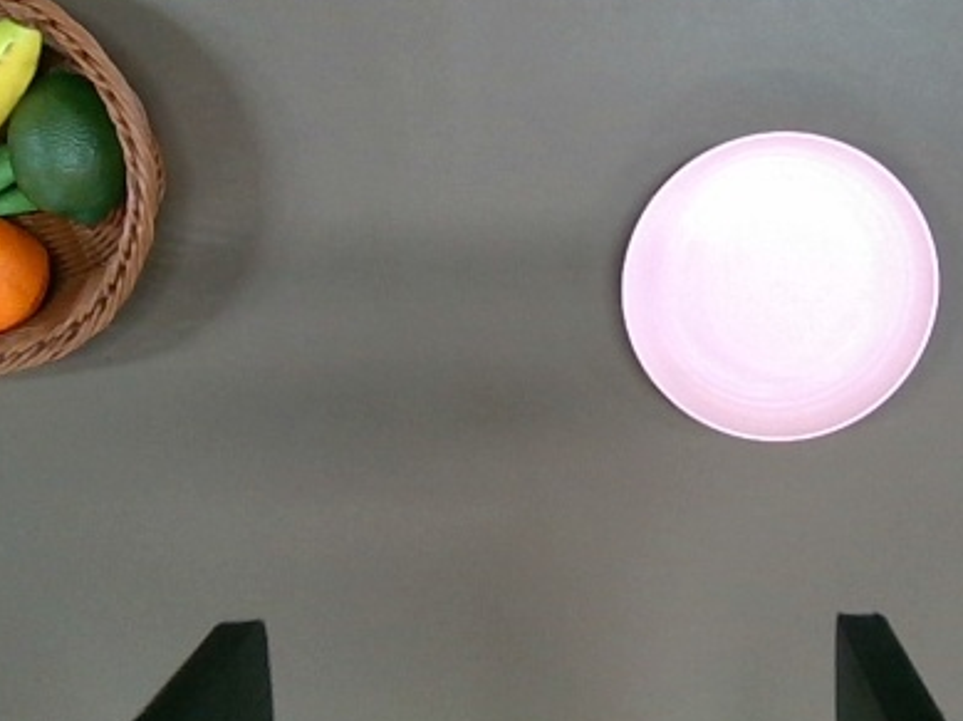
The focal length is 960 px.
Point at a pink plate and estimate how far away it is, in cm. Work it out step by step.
Position in the image: (778, 268)
Edge pixels: (622, 286), (937, 286)
Size in the image = 937 - 622 = 315 px
Actual size ≈ 19.9 cm
Depth = focal length * actual size / size in the image = 960 * 19.9 / 315 = 60.6 cm
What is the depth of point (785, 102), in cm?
60.2
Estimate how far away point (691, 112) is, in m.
0.606
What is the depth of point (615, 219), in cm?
62.0
